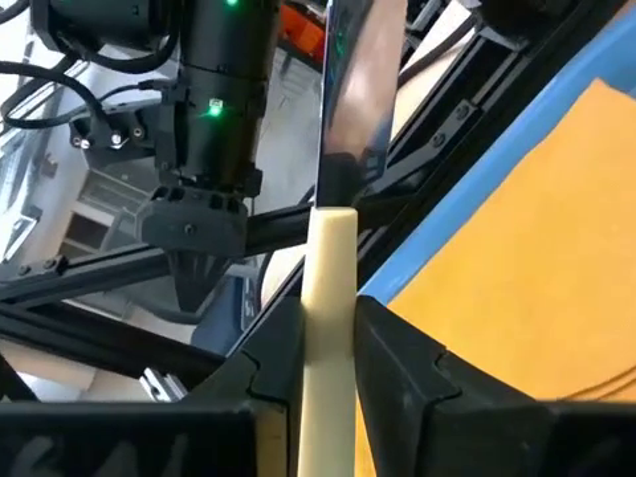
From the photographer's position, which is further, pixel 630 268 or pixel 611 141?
pixel 611 141

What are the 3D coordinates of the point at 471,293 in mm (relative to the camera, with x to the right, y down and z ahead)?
(73, 26, 211)

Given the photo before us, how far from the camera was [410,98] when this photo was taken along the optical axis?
0.376m

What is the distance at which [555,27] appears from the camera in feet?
0.755

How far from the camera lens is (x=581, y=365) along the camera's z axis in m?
0.155

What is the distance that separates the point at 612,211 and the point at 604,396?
0.222 feet

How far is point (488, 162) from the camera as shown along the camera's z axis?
22.5 cm

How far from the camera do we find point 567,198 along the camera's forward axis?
0.187m

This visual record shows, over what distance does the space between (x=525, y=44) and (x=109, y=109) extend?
0.237 meters

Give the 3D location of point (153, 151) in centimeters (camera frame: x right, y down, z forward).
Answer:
(-10.1, -5.3, 25.3)

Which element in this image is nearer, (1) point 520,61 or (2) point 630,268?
(2) point 630,268

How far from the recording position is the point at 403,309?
0.813 feet

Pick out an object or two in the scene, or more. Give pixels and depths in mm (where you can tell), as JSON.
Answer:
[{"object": "knife", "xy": [330, 305], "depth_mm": 98}, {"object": "napkin", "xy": [559, 252], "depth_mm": 181}, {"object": "metal blade", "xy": [354, 106]}]

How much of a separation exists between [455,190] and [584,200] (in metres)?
0.068

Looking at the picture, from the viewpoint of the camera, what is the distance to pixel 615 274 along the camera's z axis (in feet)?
0.519

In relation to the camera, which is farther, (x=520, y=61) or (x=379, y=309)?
(x=520, y=61)

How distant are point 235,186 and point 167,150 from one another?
0.045 meters

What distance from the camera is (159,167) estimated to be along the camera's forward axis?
25.1cm
